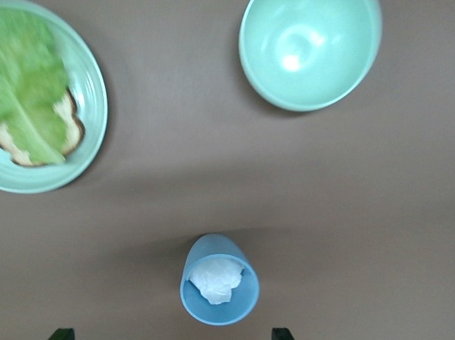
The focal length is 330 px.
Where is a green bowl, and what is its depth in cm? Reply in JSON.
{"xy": [306, 51], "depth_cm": 36.5}
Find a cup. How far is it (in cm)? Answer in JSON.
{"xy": [214, 245], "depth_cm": 36.6}
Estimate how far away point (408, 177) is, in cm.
41.4
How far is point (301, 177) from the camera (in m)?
0.411
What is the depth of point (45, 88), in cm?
35.5
